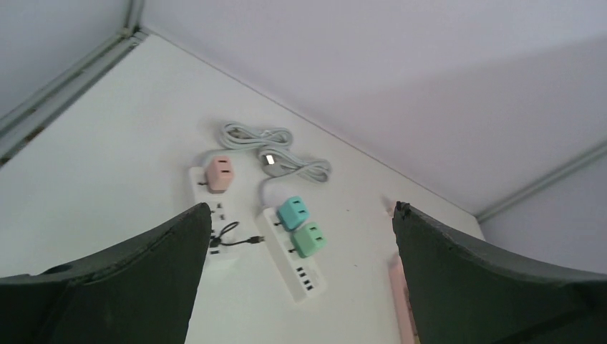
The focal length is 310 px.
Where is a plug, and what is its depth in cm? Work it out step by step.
Position in the image: (308, 240)
Edge pixels: (295, 247), (322, 232)
Apparent span = sqrt((322 - 295)**2 + (247 - 232)**2) = 31 px
Actual span ~ 5.0 cm
Distance from the camera = focal length * actual span / apparent span = 310 * 5.0 / 31 = 50.0 cm
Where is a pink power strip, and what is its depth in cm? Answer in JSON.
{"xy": [395, 276], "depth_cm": 61.3}
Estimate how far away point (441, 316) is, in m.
0.097
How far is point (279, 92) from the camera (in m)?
0.773
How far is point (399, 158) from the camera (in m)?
0.907
